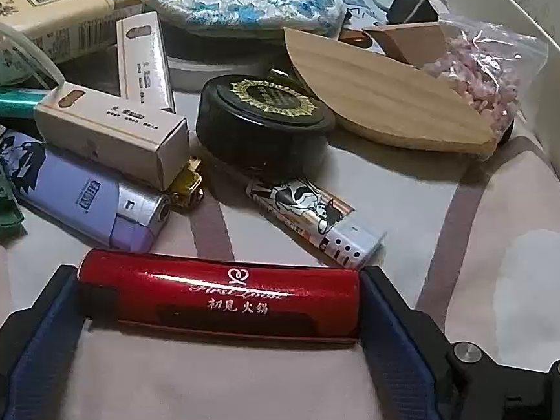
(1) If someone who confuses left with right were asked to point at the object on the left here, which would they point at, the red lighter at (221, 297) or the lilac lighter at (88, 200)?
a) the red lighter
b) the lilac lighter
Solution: a
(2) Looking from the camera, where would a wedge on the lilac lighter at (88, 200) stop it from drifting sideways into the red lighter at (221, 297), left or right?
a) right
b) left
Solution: a
